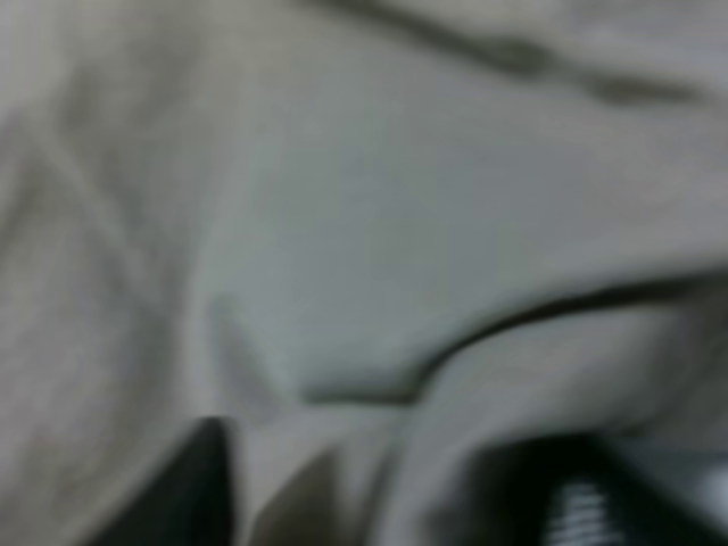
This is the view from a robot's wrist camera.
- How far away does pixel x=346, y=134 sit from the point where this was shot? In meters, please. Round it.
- 0.12 m.
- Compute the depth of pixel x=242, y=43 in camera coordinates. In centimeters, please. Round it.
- 14 cm.
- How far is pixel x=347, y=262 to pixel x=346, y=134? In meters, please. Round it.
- 0.02 m.
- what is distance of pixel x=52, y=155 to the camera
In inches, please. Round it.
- 6 in.
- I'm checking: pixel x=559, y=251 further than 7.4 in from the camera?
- No.
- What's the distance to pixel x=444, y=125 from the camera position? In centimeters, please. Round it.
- 12 cm.
